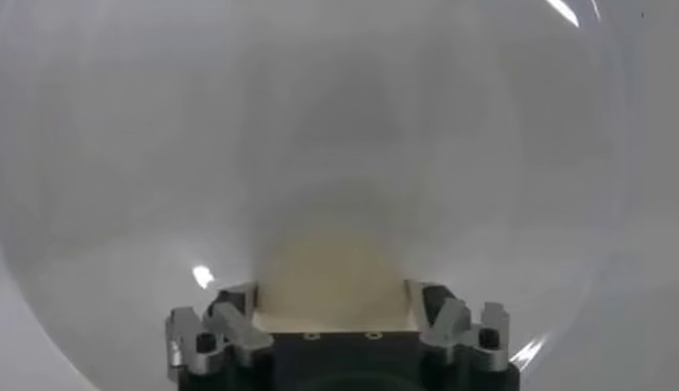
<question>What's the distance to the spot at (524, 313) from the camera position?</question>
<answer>around 25.0cm</answer>
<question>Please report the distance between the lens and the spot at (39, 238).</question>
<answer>around 19.8cm</answer>
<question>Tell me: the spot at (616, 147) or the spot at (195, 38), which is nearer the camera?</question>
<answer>the spot at (195, 38)</answer>
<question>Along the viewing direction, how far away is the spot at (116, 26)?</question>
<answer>around 19.4cm</answer>
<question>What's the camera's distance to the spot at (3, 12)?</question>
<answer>around 19.5cm</answer>
